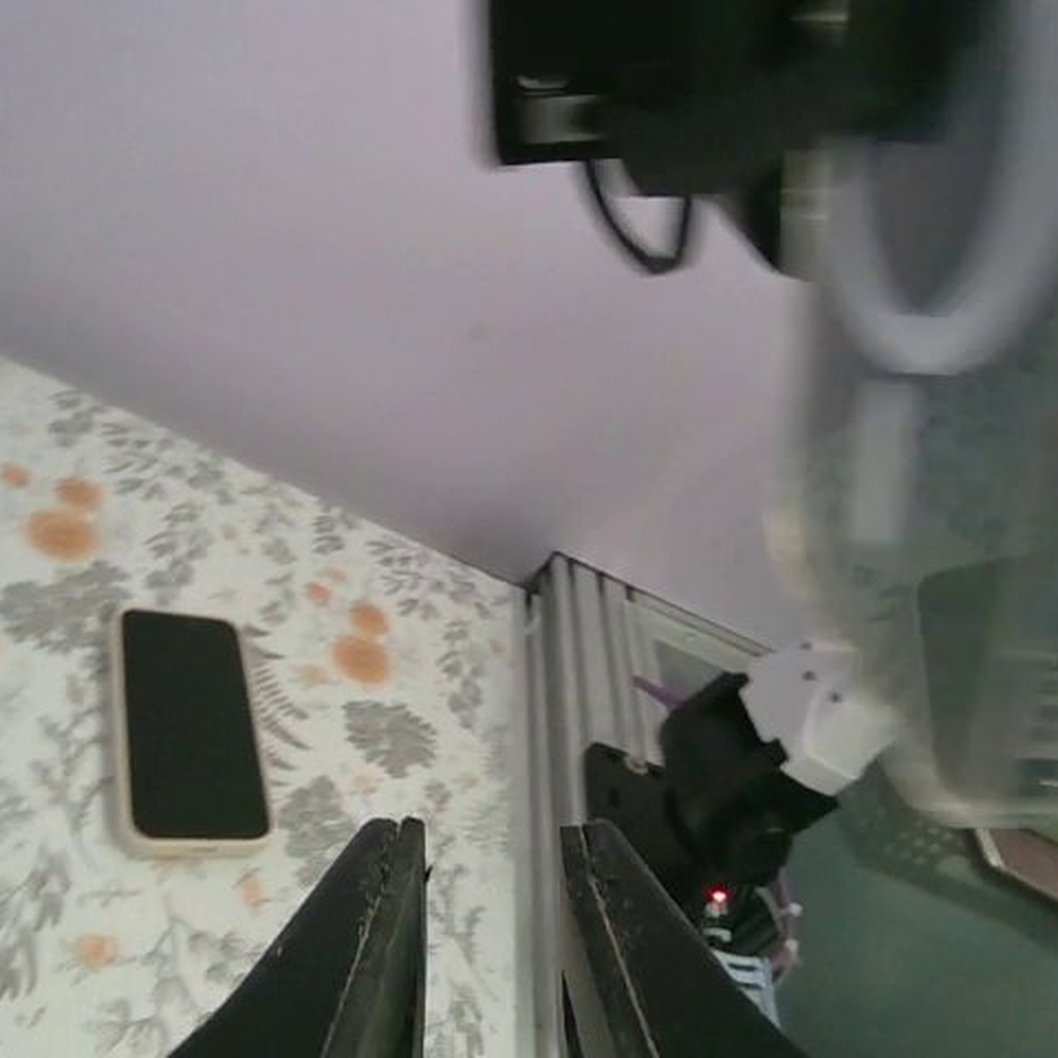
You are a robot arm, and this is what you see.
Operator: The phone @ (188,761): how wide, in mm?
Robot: The breadth of the phone @ (188,761) is about 72 mm.
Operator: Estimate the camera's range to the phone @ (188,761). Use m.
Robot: The distance between the lens and the phone @ (188,761) is 0.476 m.
